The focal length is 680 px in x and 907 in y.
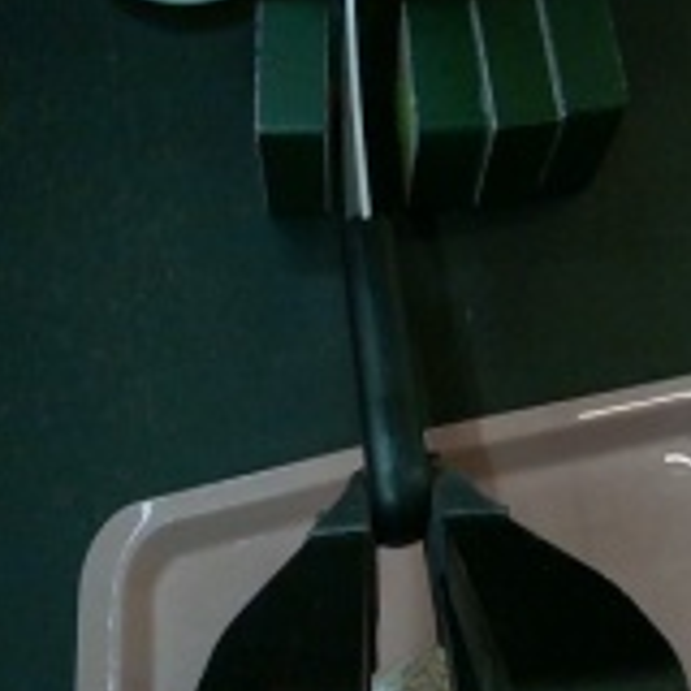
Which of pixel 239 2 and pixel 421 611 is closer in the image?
pixel 421 611

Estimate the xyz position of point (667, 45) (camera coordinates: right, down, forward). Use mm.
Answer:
(122, -86, 254)

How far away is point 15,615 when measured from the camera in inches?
8.01

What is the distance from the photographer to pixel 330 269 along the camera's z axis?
0.753ft

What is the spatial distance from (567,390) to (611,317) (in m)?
0.026

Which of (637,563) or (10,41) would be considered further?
(10,41)

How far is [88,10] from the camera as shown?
10.07 inches

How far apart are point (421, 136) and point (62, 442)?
0.132 metres

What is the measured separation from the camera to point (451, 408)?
218mm

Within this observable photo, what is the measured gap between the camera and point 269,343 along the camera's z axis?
223 mm

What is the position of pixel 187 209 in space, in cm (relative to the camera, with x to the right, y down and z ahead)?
(-5.3, -3.4, 23.6)

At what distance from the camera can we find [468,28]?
8.37 inches

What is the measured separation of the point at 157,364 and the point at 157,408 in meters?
0.011

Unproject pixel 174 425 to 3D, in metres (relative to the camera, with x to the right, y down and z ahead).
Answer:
(-0.053, 0.019, 0.217)

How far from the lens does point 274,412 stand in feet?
0.713

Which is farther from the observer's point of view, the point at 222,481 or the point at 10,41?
the point at 10,41

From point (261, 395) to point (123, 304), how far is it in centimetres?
5.1

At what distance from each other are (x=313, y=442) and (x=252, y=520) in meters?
0.027

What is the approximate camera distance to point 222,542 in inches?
8.00

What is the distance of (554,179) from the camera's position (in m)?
0.229

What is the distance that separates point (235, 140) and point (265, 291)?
0.145 feet
